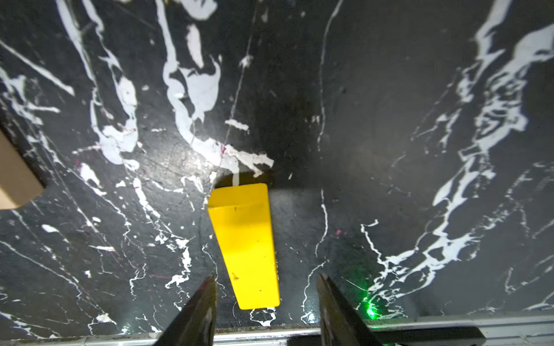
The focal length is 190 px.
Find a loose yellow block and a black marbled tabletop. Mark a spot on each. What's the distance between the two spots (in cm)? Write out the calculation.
Loose yellow block: at (244, 239), depth ≈ 10.3 cm
Black marbled tabletop: at (389, 120), depth ≈ 9.0 cm
Offset across the image ≈ 8.9 cm
Depth offset = 10.3 - 9.0 = 1.3 cm
Straight-line distance = √(offset across the image² + depth offset²) = √(8.9² + 1.3²) = 9.0 cm
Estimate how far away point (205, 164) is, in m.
0.10
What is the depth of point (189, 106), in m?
0.08
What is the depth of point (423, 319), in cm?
18.9
